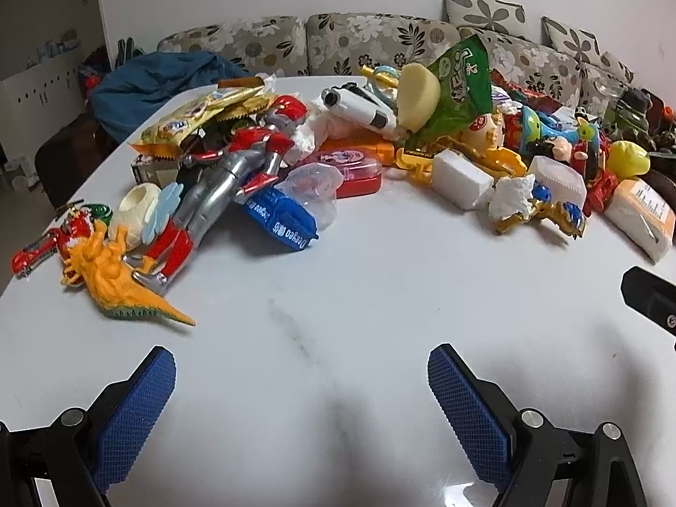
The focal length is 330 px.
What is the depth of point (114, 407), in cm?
7.1
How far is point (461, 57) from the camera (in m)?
0.238
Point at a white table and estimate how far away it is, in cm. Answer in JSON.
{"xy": [301, 320], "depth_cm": 18.8}
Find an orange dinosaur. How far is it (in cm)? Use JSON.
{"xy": [116, 278], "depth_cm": 18.1}
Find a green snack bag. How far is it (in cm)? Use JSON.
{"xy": [459, 80], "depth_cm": 24.3}
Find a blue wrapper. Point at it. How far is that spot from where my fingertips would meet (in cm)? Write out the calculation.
Where the fingertips would meet: at (301, 350), depth ≈ 13.1 cm
Blue wrapper: at (282, 224), depth ≈ 20.9 cm
Ahead = object depth - fingertip depth = 20.9 - 13.1 = 7.8 cm
Right of the fingertips ≈ -1.2 cm
Down from the fingertips ≈ -6.0 cm
Total distance = √(ahead² + right² + down²) = √(7.8² + (-1.2)² + (-6.0)²) = 9.9 cm
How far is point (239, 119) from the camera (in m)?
0.267
